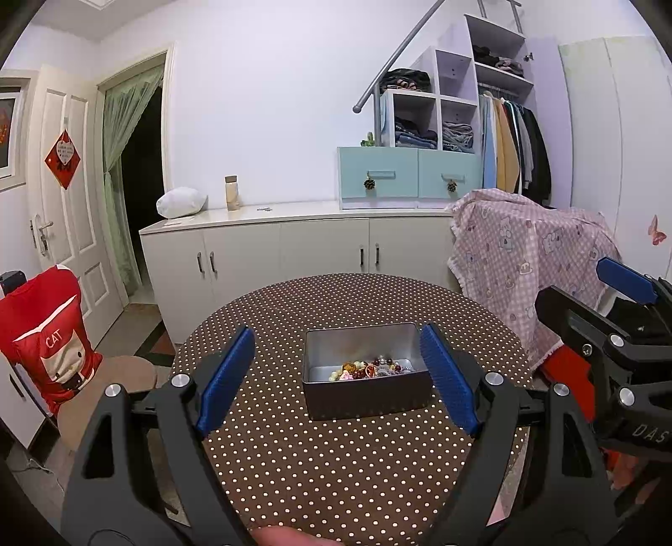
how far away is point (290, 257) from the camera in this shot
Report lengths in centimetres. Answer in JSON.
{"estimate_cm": 111}
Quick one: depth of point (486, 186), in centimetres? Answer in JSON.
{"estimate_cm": 110}
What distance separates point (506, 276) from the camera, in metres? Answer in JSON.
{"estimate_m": 0.83}
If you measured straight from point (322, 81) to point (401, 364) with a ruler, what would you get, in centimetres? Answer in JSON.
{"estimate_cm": 150}
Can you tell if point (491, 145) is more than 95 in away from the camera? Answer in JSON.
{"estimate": false}
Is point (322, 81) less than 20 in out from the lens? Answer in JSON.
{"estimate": false}
